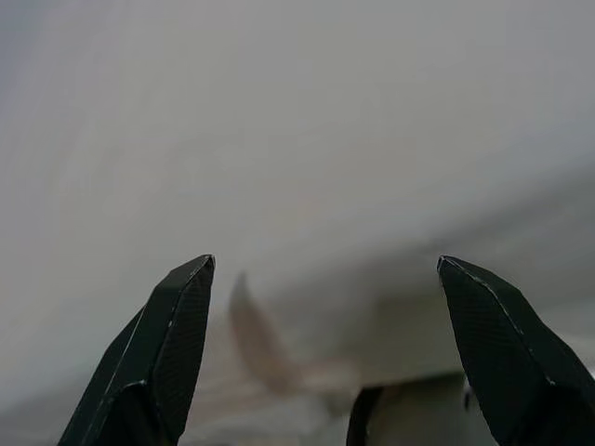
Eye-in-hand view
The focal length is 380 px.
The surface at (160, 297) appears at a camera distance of 0.083 metres.
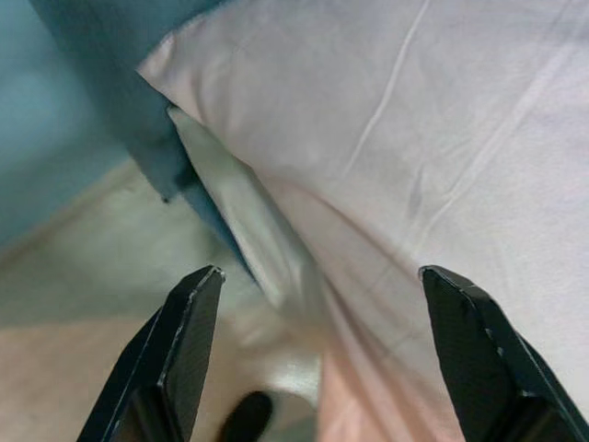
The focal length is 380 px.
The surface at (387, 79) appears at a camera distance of 0.214 metres.
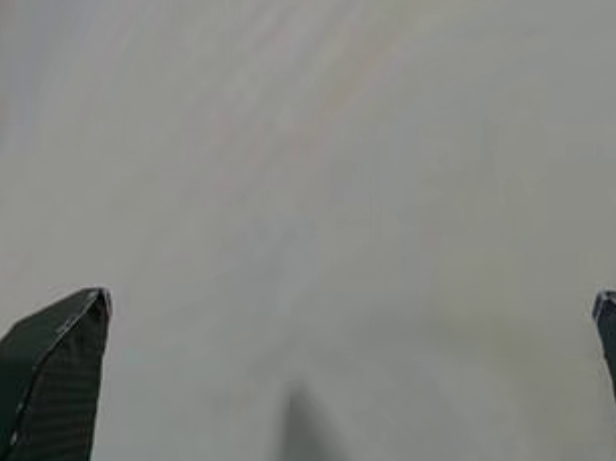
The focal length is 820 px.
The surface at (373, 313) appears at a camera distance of 0.172 metres.
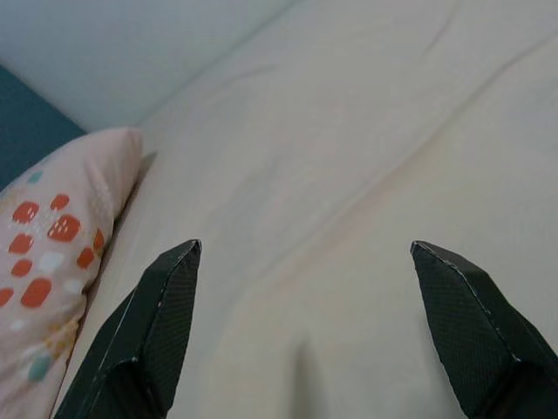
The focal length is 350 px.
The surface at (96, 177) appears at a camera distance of 0.506 metres.
